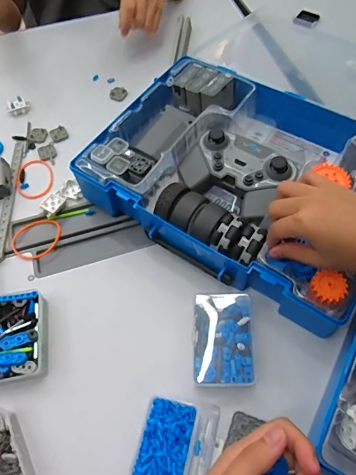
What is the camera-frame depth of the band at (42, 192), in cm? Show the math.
Opposite edges: (34, 159), (34, 199)
Actual size across the line of sight ≈ 5.8 cm
Size in the image = 199 − 159 = 40 px
Focal length ≈ 390 px
Depth = focal length × actual size ÷ size in the image = 390 × 5.8 ÷ 40 = 56.5 cm
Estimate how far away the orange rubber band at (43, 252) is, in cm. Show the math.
Opposite edges: (11, 239), (60, 238)
Actual size across the line of sight ≈ 6.4 cm
Size in the image = √((60 − 11)² + (239 − 238)²) = 49 px
Depth = focal length × actual size ÷ size in the image = 390 × 6.4 ÷ 49 = 50.9 cm
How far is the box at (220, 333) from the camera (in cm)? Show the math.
Opposite edges: (222, 293), (225, 386)
Actual size across the line of sight ≈ 10.0 cm
Size in the image = √((225 − 222)² + (386 − 293)²) = 93 px
Depth = focal length × actual size ÷ size in the image = 390 × 10.0 ÷ 93 = 41.9 cm
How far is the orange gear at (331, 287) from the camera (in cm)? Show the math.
Opposite edges: (309, 287), (348, 287)
Actual size across the line of sight ≈ 4.0 cm
Size in the image = 348 − 309 = 39 px
Depth = focal length × actual size ÷ size in the image = 390 × 4.0 ÷ 39 = 40.0 cm
